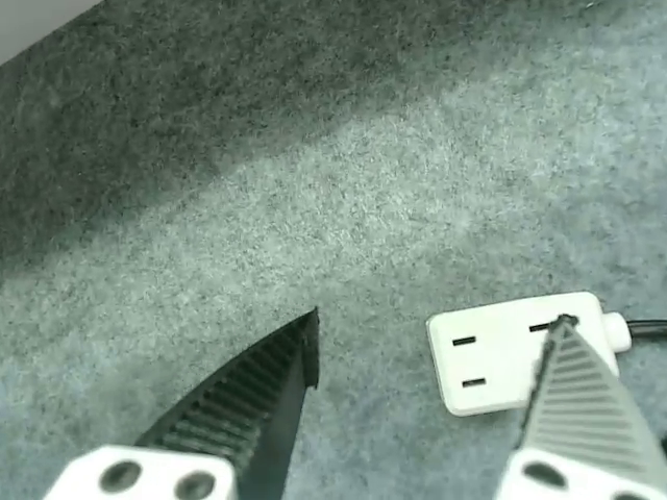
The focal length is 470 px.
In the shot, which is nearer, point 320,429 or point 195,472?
point 195,472

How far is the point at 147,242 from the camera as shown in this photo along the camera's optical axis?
0.629ft

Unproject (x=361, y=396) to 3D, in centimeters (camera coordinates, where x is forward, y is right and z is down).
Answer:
(16.3, 1.0, 5.1)

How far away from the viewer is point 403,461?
0.157 m

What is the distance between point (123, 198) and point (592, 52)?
185 mm

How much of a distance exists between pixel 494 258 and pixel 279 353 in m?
0.084

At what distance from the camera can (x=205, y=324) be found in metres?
0.181

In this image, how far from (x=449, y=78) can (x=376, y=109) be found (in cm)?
2.8

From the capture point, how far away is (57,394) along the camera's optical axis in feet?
0.633

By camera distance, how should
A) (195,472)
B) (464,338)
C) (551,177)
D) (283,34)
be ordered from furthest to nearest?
(283,34) > (551,177) > (464,338) > (195,472)

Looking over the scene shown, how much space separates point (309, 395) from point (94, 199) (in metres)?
0.123

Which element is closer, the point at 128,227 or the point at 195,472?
the point at 195,472

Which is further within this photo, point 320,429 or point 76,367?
point 76,367

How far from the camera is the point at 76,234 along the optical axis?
0.200 m

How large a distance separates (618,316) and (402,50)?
116mm

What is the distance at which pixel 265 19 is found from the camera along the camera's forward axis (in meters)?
0.191

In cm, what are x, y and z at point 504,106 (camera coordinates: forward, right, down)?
(16.4, 6.0, -5.0)

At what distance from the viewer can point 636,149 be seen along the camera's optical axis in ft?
0.500

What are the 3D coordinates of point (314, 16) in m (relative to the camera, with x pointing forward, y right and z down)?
(0.186, -0.008, -0.092)

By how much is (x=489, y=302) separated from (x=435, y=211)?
0.118ft

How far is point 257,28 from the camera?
0.628 feet

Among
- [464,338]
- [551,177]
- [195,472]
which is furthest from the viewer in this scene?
[551,177]

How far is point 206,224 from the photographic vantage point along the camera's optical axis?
186 mm
